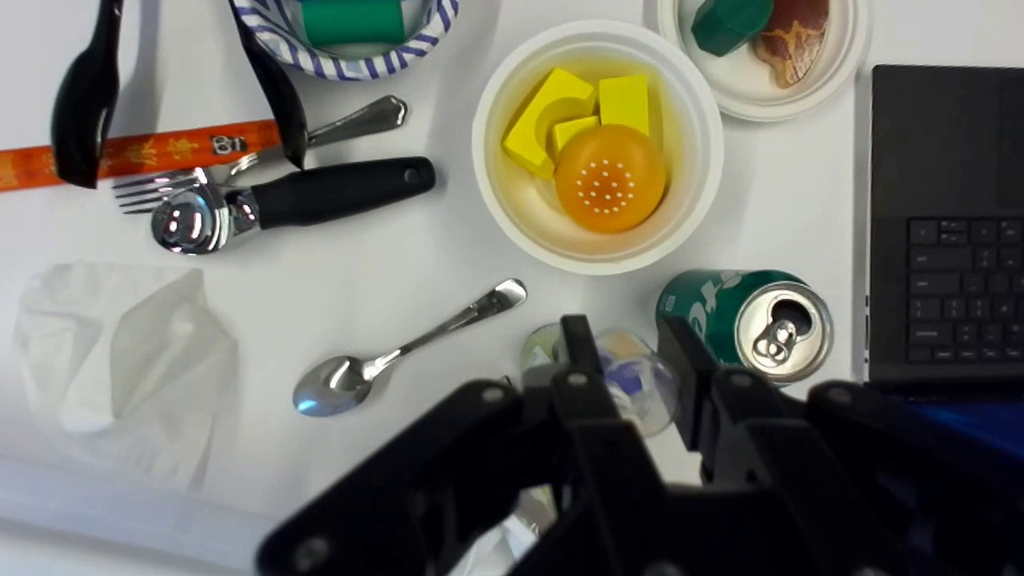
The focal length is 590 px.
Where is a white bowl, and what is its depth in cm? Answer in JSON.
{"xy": [602, 49], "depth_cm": 36.8}
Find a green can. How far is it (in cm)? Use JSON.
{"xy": [758, 317], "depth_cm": 30.7}
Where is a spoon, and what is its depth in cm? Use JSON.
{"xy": [332, 389], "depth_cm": 40.3}
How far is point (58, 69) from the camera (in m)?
0.389
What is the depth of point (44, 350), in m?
0.377
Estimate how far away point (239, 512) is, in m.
0.405
